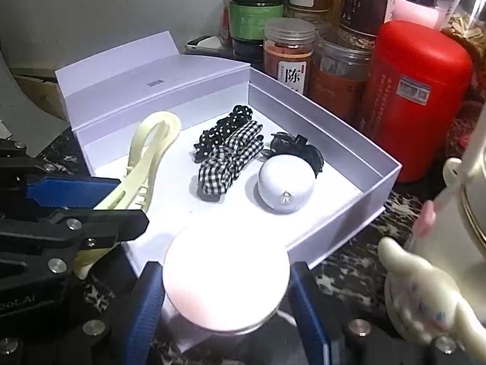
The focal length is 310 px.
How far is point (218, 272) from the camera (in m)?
0.113
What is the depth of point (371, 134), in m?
0.281
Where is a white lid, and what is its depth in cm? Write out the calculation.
Location: (223, 274)
Endpoints: (162, 267), (286, 287)
Apparent span = sqrt((286 - 162)**2 + (287 - 267)**2) = 126 px
Actual span ~ 4.8 cm
Depth = focal length * actual span / apparent span = 310 * 4.8 / 126 = 11.8 cm
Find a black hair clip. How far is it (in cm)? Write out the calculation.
Location: (284, 143)
Endpoints: (270, 141), (324, 161)
Apparent span = sqrt((324 - 270)**2 + (161 - 141)**2) = 58 px
Actual span ~ 5.8 cm
Depth = focal length * actual span / apparent span = 310 * 5.8 / 58 = 31.0 cm
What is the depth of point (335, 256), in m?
0.243
